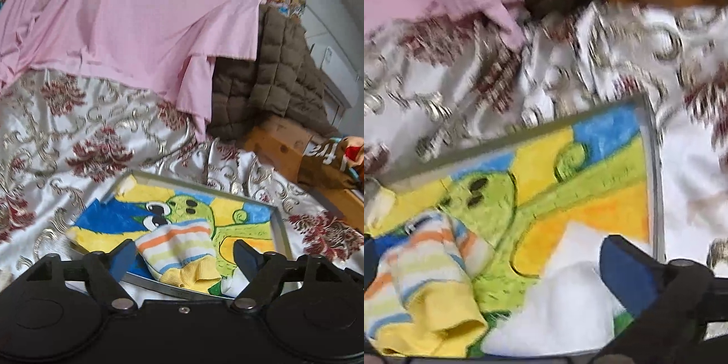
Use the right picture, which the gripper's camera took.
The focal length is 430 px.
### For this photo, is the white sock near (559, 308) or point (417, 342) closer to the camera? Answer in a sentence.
The white sock near (559, 308) and point (417, 342) differ in depth, and the closer of them is the white sock near (559, 308).

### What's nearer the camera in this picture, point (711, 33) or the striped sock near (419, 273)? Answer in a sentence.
In the comparison between point (711, 33) and the striped sock near (419, 273), the closer to the camera is the striped sock near (419, 273).

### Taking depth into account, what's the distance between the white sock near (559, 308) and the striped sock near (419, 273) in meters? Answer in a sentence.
A straight line from the white sock near (559, 308) to the striped sock near (419, 273) would be 0.111 m long.

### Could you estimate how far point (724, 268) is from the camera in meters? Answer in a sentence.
In camera coordinates, point (724, 268) has a depth of 0.253 m.

